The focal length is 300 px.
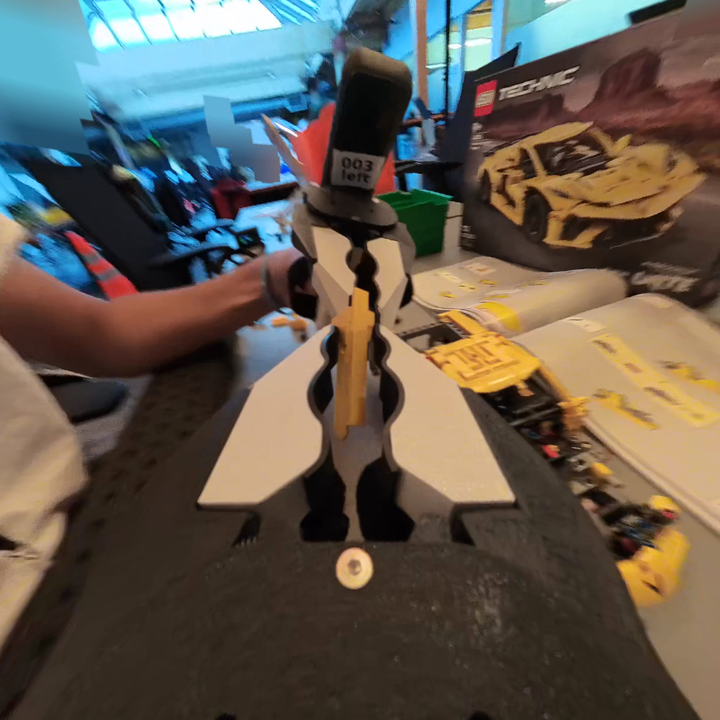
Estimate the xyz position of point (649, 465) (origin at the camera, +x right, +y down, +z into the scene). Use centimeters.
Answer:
(19.9, 7.2, 20.7)

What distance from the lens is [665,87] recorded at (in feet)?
1.00

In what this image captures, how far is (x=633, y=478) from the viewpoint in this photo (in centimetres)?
20.3

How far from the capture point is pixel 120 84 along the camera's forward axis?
455.7 cm

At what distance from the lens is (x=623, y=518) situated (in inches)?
6.42

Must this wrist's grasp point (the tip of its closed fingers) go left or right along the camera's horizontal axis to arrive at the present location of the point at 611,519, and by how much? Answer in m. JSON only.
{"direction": "right", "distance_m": 0.137}

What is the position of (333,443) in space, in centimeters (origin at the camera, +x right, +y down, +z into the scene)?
(-2.3, 7.3, 26.4)

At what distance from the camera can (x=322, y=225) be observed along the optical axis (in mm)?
212

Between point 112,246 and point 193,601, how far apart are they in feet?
4.00

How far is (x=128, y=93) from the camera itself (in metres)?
4.64

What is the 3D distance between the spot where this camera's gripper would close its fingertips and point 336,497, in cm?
13.6

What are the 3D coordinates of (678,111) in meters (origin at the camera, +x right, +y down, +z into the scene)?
(0.318, -0.249, 0.302)

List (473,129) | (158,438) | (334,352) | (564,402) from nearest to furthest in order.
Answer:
(334,352)
(564,402)
(158,438)
(473,129)

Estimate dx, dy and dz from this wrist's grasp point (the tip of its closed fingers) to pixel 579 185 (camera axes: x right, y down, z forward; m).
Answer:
(0.291, -0.216, 0.247)

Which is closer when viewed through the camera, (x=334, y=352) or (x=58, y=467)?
(x=334, y=352)

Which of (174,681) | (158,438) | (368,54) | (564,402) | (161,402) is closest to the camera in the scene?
(174,681)

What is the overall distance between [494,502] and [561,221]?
1.660ft

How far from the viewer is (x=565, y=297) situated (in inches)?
13.70

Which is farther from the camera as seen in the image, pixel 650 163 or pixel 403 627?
pixel 650 163

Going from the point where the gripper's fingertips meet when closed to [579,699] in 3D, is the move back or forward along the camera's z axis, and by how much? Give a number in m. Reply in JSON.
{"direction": "back", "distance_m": 0.115}

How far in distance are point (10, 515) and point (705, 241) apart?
2.277 feet

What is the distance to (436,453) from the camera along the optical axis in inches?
2.89

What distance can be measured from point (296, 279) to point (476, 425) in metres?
0.17

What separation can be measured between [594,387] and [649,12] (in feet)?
6.40

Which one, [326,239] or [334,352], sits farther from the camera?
[326,239]

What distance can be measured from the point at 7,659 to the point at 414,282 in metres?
0.54

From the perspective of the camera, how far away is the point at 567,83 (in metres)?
0.38
